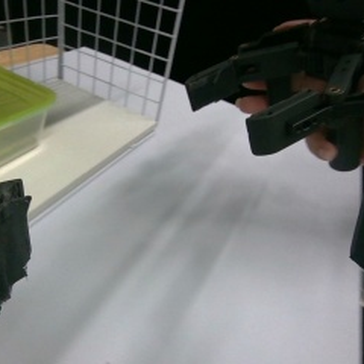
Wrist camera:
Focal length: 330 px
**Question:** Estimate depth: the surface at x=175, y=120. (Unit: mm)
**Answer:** 451

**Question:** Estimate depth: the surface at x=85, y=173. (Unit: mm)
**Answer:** 298

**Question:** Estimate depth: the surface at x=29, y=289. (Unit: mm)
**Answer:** 211

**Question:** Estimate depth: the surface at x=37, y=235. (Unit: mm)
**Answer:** 245

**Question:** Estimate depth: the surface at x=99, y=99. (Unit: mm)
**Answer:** 413

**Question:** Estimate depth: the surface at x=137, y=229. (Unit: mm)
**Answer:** 277

